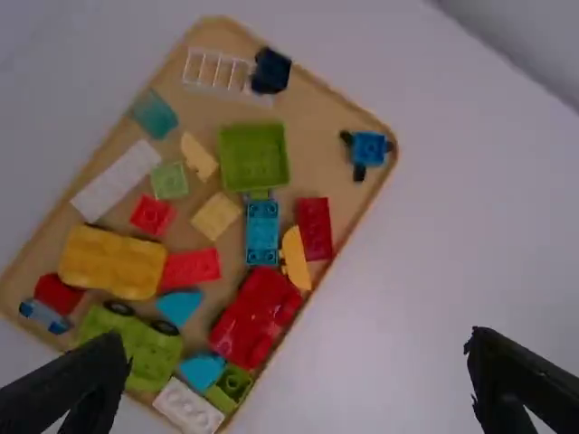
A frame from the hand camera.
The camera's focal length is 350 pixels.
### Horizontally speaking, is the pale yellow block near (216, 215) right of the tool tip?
No

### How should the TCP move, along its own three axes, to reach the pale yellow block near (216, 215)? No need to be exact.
8cm left / 8cm down / 25cm forward

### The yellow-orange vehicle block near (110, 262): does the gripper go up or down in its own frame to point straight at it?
Down

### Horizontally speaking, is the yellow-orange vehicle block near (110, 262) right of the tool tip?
No

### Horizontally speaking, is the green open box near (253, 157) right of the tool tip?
No

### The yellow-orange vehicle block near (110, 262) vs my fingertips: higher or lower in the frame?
Higher

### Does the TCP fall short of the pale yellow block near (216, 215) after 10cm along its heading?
Yes

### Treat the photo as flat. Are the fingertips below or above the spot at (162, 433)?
Above

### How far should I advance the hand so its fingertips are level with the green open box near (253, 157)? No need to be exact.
27cm

